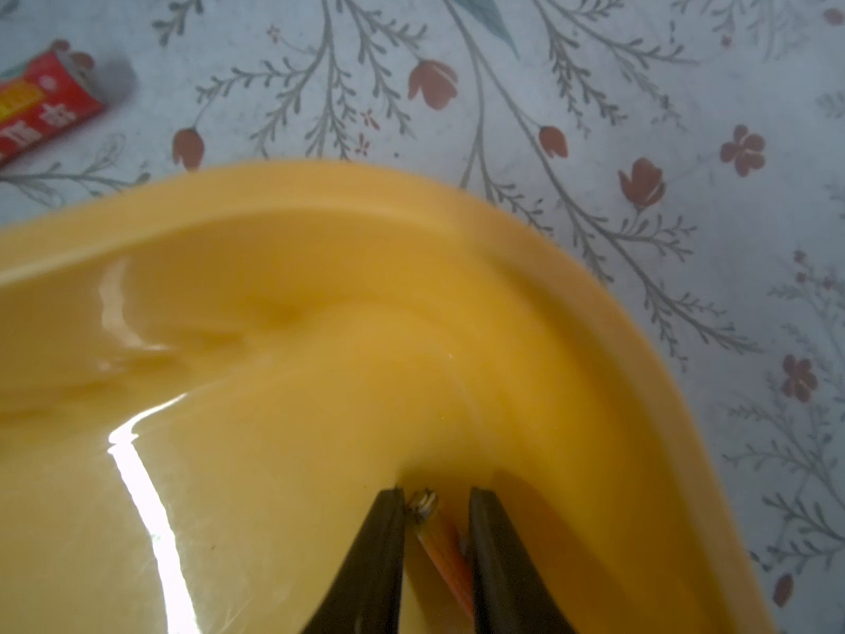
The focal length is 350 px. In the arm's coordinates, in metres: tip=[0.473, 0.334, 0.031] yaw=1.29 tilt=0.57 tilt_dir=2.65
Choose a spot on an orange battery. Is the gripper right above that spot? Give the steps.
Orange battery: at (440, 541)
Where the gripper would land: (435, 505)
Error right in the image: about 0.002 m
Error up in the image: about -0.009 m
Image right, in the arm's axes = (cos(yaw), sin(yaw)) = (cos(1.29), sin(1.29)) = (0.277, 0.961)
Image up, in the arm's axes = (-sin(yaw), cos(yaw)) = (-0.961, 0.277)
Move = error right * image right + error up * image up = 0.002 * (0.277, 0.961) + (-0.009) * (-0.961, 0.277) = (0.009, -0.001) m
Target = tip + move = (0.473, 0.334) + (0.009, -0.001) = (0.482, 0.333) m
Distance to move = sqrt(0.009^2 + (-0.001)^2) = 0.009 m
Lined up (within 0.02 m)? 0.009 < 0.02, so yes
